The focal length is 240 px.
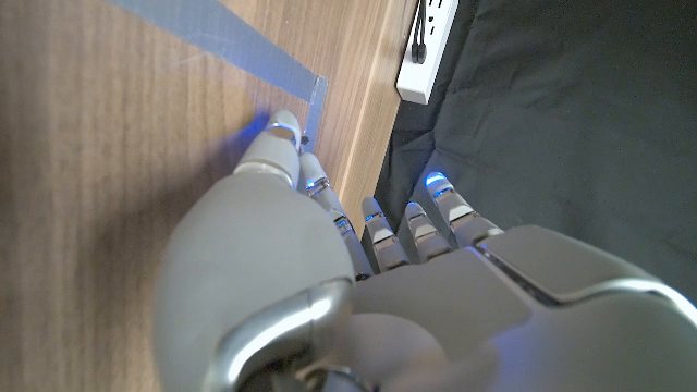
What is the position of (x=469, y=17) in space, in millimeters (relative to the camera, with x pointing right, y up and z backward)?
(222, 323, -445)

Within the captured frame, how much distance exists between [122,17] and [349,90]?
0.177m

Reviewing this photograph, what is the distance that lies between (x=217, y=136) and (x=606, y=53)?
0.588 metres

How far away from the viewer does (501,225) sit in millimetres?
455

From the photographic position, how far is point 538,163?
1.416ft

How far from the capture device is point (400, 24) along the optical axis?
0.302 meters

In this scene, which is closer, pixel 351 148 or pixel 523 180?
pixel 351 148

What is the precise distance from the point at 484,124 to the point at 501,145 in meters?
0.047

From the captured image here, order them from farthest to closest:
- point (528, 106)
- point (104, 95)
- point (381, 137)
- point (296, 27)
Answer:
point (528, 106) > point (381, 137) > point (296, 27) > point (104, 95)

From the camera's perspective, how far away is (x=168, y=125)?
95 mm

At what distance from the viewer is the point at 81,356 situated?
9.2 cm

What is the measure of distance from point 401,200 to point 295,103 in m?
0.378

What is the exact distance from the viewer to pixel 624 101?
0.390m

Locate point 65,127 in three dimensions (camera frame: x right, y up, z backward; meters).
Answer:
(-0.083, 0.021, -0.070)

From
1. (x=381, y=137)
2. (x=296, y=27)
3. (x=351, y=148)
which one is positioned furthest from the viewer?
(x=381, y=137)

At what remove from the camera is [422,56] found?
32.1 cm

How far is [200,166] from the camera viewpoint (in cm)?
11.3

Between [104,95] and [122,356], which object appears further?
[122,356]

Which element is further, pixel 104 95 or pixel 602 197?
pixel 602 197

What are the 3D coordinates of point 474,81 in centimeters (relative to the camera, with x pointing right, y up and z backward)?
(23.3, 21.9, -45.2)

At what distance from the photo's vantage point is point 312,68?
0.546 ft

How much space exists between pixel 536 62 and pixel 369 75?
1.173 ft
